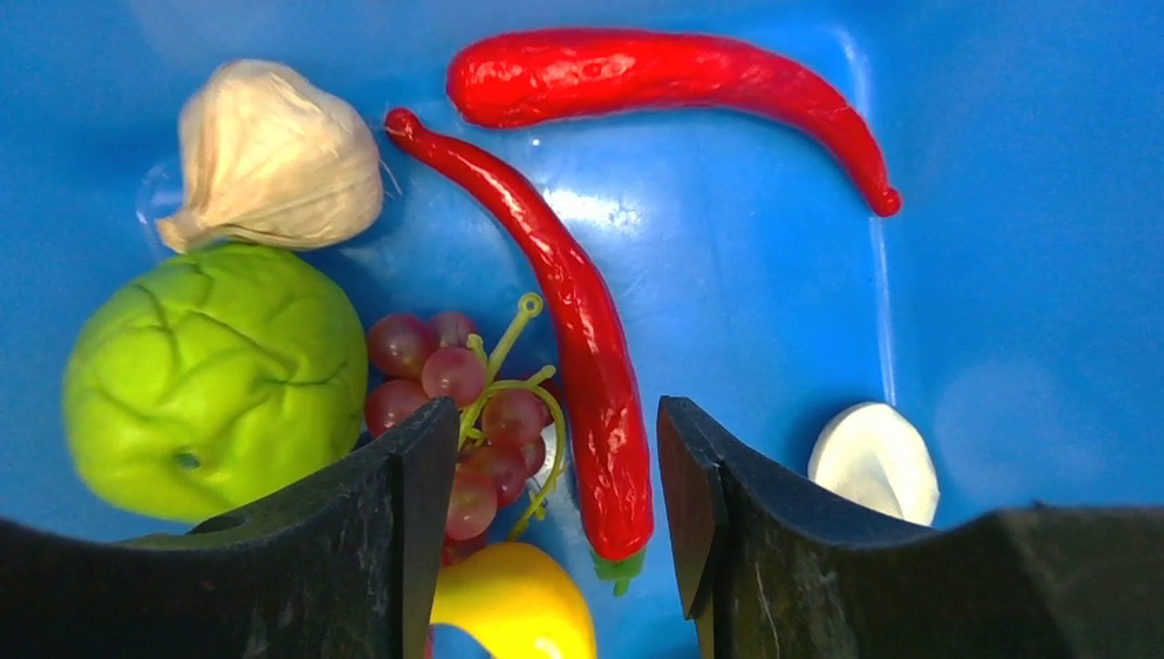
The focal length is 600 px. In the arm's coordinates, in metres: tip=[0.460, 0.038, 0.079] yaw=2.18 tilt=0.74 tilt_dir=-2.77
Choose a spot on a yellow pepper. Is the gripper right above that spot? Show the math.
Yellow pepper: at (511, 597)
Where the gripper would land: (538, 374)
Offset right in the image: about -0.012 m
Offset up in the image: about -0.060 m
Image right, in the arm's axes = (cos(yaw), sin(yaw)) = (cos(2.18), sin(2.18)) = (-0.572, 0.820)
Image up, in the arm's axes = (-sin(yaw), cos(yaw)) = (-0.820, -0.572)
Move = offset right * image right + offset up * image up = -0.012 * (-0.572, 0.820) + (-0.060) * (-0.820, -0.572) = (0.056, 0.024) m
Target = tip + move = (0.460, 0.038) + (0.056, 0.024) = (0.516, 0.062) m
Distance to move = sqrt(0.056^2 + 0.024^2) = 0.061 m
Lined up (within 0.02 m)? 0.061 >= 0.02, so no
